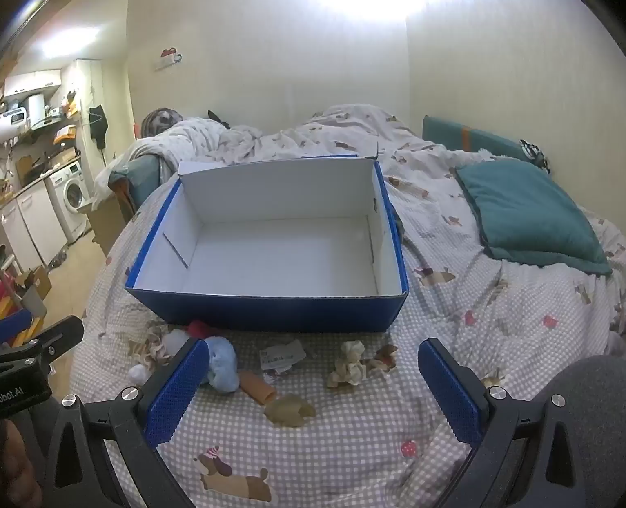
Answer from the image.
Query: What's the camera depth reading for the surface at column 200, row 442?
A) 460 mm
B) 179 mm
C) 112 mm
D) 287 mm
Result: B
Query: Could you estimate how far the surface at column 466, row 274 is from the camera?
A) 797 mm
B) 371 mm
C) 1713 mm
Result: B
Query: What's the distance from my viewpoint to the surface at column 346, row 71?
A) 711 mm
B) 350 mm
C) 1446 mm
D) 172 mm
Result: C
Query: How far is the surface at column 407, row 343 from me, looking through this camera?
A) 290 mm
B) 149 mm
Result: A
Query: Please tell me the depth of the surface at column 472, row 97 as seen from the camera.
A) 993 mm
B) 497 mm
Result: A
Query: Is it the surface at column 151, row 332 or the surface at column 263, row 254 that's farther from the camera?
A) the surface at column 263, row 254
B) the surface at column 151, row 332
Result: A
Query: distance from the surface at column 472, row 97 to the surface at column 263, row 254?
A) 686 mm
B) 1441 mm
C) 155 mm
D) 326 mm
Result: B
